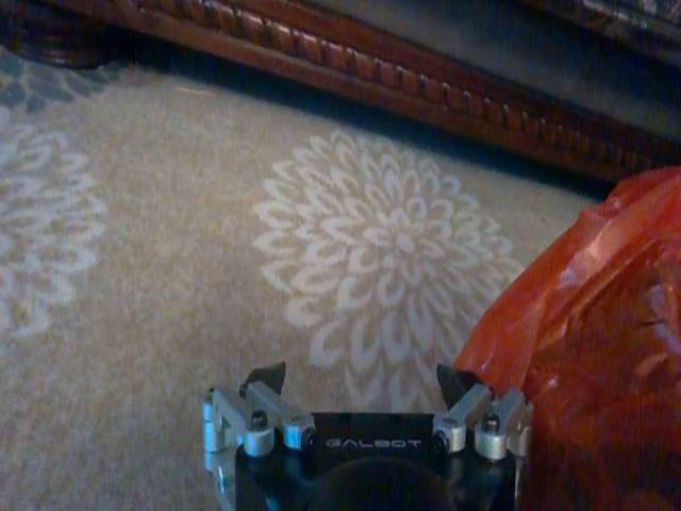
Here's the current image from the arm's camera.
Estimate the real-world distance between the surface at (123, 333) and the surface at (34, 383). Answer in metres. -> 0.068 m.
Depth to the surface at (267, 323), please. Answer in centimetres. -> 38.2 cm.
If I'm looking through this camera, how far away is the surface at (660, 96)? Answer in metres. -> 0.621 m.
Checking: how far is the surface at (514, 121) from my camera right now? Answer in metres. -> 0.604 m.
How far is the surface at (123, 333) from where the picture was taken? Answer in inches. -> 13.0 in.
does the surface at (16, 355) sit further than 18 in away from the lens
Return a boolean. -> False
